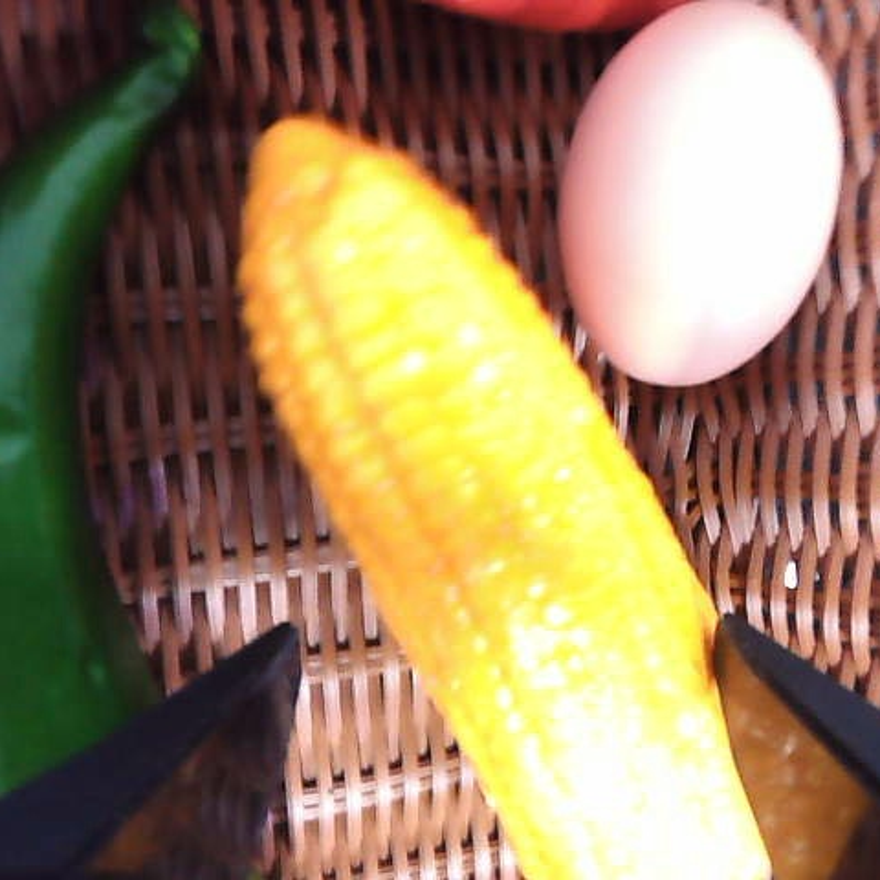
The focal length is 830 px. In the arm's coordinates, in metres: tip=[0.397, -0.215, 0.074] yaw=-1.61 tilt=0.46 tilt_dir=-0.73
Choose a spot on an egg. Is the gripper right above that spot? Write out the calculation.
Egg: at (701, 193)
Going straight down, the gripper lands at: (515, 640)
Offset right in the image ≈ 0.029 m
Offset up in the image ≈ 0.067 m
Image right, in the arm's axes = (cos(yaw), sin(yaw)) = (cos(-1.61), sin(-1.61)) = (-0.039, -0.999)
Image up, in the arm's axes = (-sin(yaw), cos(yaw)) = (0.999, -0.039)
Move = offset right × image right + offset up × image up = 0.029 × (-0.039, -0.999) + 0.067 × (0.999, -0.039) = (0.066, -0.032) m
Target = tip + move = (0.397, -0.215) + (0.066, -0.032) = (0.463, -0.247) m
Length of the move = √(0.066² + (-0.032)²) = 0.073 m
Lined up (within 0.02 m)? 0.073 ≥ 0.02, so no
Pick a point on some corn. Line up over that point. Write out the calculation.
Corn: at (495, 552)
Going straight down, the gripper lands at: (515, 640)
Offset right in the image ≈ -0.008 m
Offset up in the image ≈ 0.016 m
Image right, in the arm's axes = (cos(yaw), sin(yaw)) = (cos(-1.61), sin(-1.61)) = (-0.039, -0.999)
Image up, in the arm's axes = (-sin(yaw), cos(yaw)) = (0.999, -0.039)
Move = offset right × image right + offset up × image up = -0.008 × (-0.039, -0.999) + 0.016 × (0.999, -0.039) = (0.016, 0.007) m
Target = tip + move = (0.397, -0.215) + (0.016, 0.007) = (0.413, -0.208) m
Length of the move = √(0.016² + 0.007²) = 0.017 m
Lined up before moving (within 0.02 m)? 0.017 < 0.02, so yes
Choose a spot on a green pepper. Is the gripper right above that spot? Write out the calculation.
Green pepper: at (0, 477)
Going straight down, the gripper lands at: (515, 640)
Offset right in the image ≈ -0.069 m
Offset up in the image ≈ 0.026 m
Image right, in the arm's axes = (cos(yaw), sin(yaw)) = (cos(-1.61), sin(-1.61)) = (-0.039, -0.999)
Image up, in the arm's axes = (-sin(yaw), cos(yaw)) = (0.999, -0.039)
Move = offset right × image right + offset up × image up = -0.069 × (-0.039, -0.999) + 0.026 × (0.999, -0.039) = (0.029, 0.068) m
Target = tip + move = (0.397, -0.215) + (0.029, 0.068) = (0.426, -0.147) m
Length of the move = √(0.029² + 0.068²) = 0.074 m
Lined up (within 0.02 m)? 0.074 ≥ 0.02, so no
